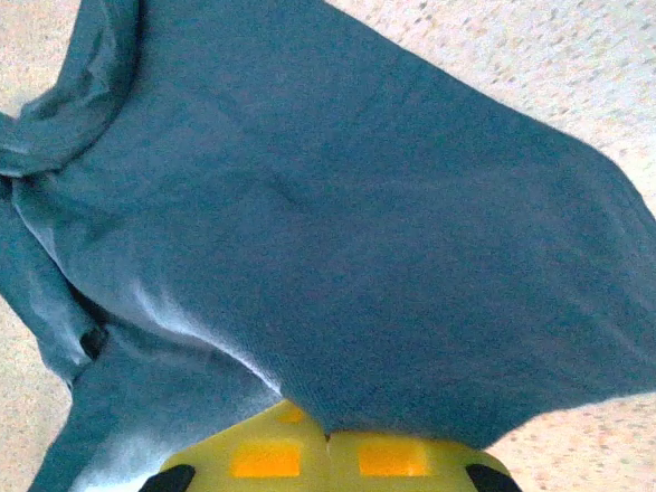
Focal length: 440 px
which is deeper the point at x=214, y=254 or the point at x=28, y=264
the point at x=28, y=264
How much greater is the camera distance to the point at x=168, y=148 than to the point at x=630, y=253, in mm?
135 mm
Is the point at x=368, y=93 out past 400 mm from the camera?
nope
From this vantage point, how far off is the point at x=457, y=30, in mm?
255 mm
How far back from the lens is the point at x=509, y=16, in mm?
243 mm
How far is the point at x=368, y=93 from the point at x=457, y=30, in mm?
61 mm
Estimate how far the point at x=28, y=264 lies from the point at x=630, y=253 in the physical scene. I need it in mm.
453 mm
